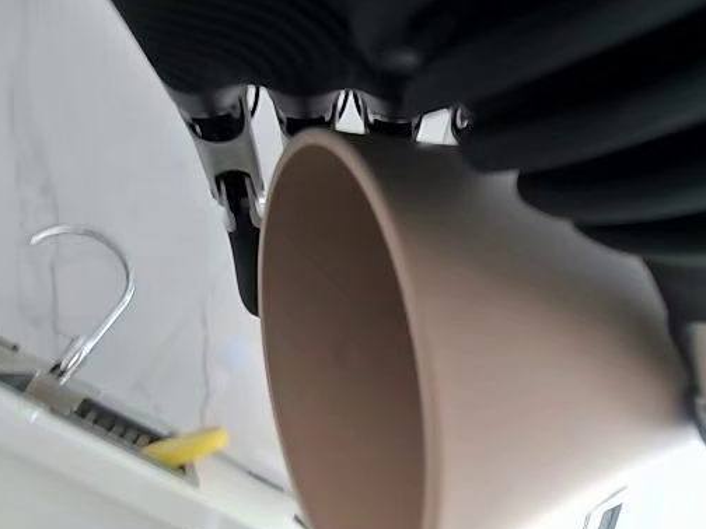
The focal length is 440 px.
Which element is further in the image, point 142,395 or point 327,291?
point 142,395

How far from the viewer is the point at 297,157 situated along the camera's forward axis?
0.348ft

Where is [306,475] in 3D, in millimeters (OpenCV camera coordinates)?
(-15, 64, 128)

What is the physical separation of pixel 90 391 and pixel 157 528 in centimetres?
58.0

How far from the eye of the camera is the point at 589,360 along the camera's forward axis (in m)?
0.071

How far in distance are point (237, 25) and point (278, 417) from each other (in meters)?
0.111

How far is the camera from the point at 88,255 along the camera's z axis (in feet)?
3.554

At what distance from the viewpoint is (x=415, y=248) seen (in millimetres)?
69

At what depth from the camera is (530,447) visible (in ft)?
0.210

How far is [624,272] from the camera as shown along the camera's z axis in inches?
3.17

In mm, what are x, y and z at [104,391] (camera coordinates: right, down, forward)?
(-570, 294, 1021)

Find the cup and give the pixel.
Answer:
(486, 414)

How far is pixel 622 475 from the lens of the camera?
2.88 inches

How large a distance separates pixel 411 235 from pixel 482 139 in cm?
1.7

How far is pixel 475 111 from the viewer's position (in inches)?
2.42

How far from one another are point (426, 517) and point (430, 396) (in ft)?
0.062

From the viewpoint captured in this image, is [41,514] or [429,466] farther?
[41,514]

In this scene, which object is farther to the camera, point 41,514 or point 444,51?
point 41,514
